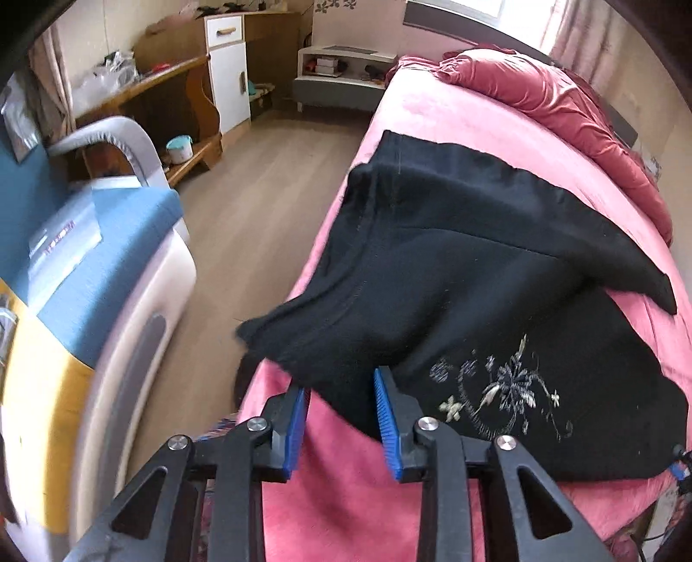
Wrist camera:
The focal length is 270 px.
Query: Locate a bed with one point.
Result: (432, 117)
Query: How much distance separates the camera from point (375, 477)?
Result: Around 13.2 cm.
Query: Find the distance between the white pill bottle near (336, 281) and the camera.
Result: No white pill bottle in view.
